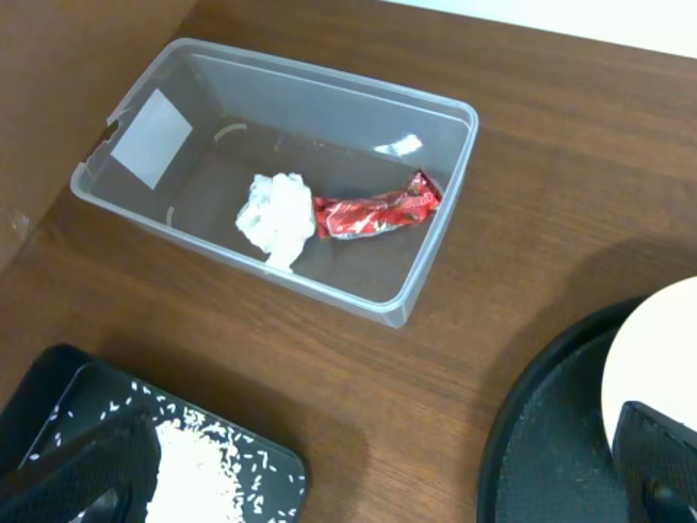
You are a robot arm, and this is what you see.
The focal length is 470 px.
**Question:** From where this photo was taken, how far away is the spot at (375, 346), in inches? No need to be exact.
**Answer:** The spot at (375, 346) sits about 16 inches away.

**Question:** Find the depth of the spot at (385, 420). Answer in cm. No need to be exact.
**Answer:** The camera is 39 centimeters from the spot at (385, 420).

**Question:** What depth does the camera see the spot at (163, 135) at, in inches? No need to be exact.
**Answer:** Roughly 19 inches.

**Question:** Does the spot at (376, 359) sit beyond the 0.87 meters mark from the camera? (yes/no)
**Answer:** no

